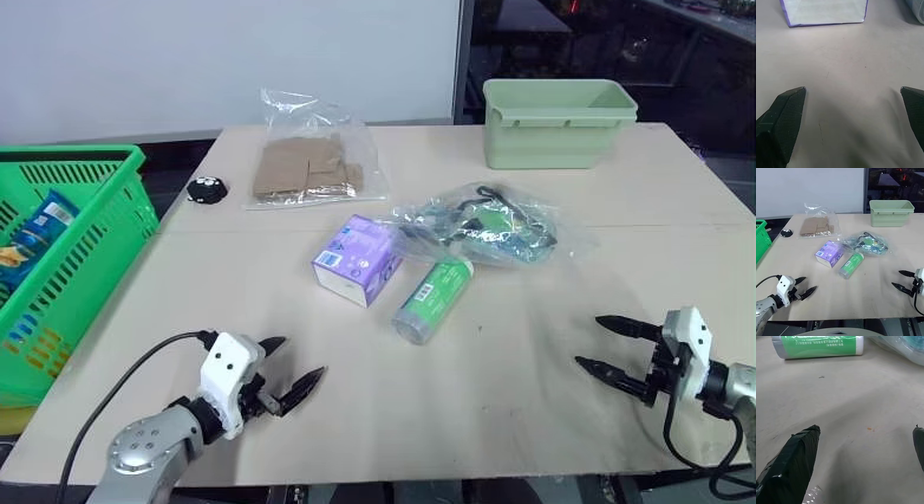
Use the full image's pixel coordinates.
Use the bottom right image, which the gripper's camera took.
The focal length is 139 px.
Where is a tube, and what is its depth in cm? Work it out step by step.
Position in the image: (817, 345)
Edges: (774, 347), (863, 347)
Apparent size = 863 - 774 = 89 px
Physical size ≈ 14.5 cm
Distance = focal length · physical size / apparent size = 139 · 14.5 / 89 = 22.6 cm
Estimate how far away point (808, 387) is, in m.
0.187
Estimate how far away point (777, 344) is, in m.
0.220
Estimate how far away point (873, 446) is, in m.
0.120
